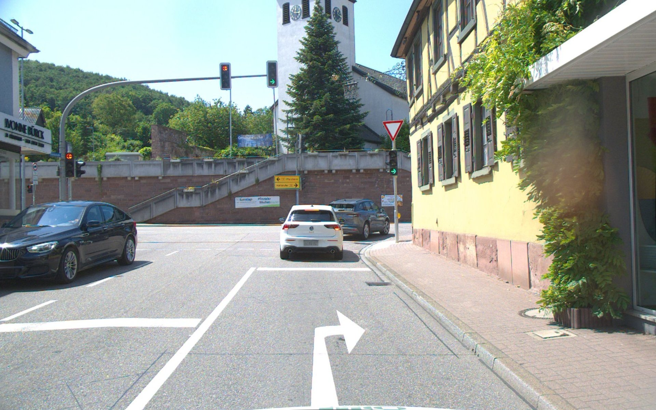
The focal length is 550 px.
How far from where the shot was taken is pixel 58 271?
35.0ft

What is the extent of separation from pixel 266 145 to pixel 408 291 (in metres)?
42.0

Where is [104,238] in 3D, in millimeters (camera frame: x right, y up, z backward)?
(-5045, -770, -12145)

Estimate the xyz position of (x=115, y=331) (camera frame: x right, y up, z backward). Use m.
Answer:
(-2.50, -1.43, -6.35)

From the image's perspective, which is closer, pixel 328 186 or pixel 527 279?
pixel 527 279

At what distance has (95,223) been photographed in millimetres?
12091

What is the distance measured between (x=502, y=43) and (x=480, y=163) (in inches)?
223

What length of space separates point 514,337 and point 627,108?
2649mm

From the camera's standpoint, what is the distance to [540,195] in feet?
21.1

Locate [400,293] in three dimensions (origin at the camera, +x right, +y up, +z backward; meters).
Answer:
(1.17, -1.51, -9.50)

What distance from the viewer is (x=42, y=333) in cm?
643

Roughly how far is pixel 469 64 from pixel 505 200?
3.84m

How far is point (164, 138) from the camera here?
52368mm

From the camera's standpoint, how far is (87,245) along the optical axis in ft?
37.9

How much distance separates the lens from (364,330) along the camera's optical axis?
672 centimetres

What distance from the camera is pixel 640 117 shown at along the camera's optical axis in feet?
19.6

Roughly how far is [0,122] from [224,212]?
27718 mm

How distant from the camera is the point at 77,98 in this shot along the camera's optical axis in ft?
73.5

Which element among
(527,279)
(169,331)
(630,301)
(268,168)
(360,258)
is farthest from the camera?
(268,168)

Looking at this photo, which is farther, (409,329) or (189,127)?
(189,127)

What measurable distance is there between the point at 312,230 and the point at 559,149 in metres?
8.96

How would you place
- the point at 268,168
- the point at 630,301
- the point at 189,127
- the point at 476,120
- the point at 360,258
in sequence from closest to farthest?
1. the point at 630,301
2. the point at 476,120
3. the point at 360,258
4. the point at 268,168
5. the point at 189,127

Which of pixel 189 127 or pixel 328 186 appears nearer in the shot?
pixel 328 186
